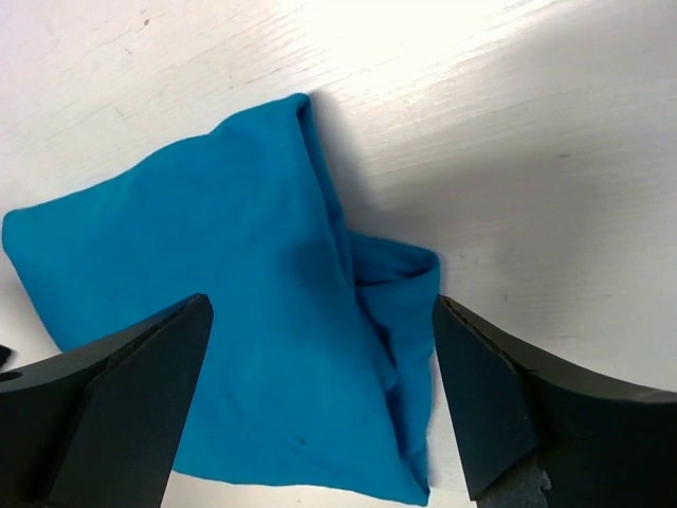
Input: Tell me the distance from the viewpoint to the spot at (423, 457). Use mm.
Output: About 261 mm.
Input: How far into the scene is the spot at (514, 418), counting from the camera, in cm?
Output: About 8.4 cm.
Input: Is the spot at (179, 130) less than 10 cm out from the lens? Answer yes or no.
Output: No.
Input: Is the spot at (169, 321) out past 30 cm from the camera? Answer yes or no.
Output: No.
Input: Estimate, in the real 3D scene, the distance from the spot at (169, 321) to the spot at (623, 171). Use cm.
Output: About 16.4 cm.
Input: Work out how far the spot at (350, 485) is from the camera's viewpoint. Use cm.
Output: About 27.0 cm.
